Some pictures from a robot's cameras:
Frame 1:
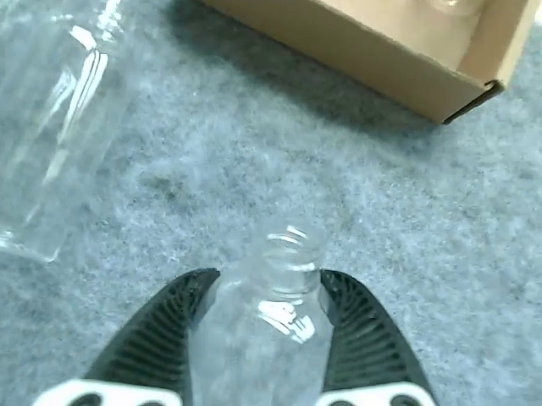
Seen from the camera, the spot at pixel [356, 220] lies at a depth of 6.9 inches.
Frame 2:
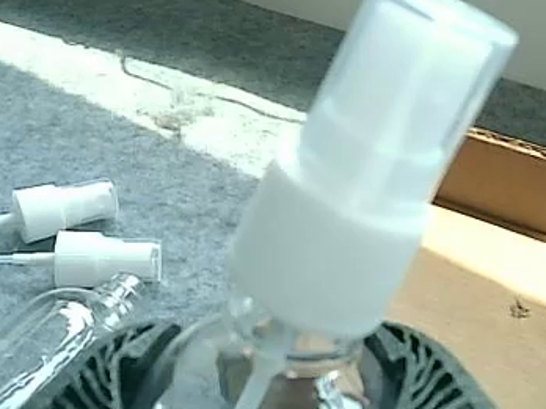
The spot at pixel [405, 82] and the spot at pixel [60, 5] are 19.2 inches apart.
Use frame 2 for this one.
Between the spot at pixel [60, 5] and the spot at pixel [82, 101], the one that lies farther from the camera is the spot at pixel [60, 5].
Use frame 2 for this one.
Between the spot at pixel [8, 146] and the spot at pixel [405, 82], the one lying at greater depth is the spot at pixel [8, 146].
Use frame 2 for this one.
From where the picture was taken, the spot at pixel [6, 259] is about 11.7 inches away.
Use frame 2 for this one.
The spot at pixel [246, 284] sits 3.5 inches from the camera.
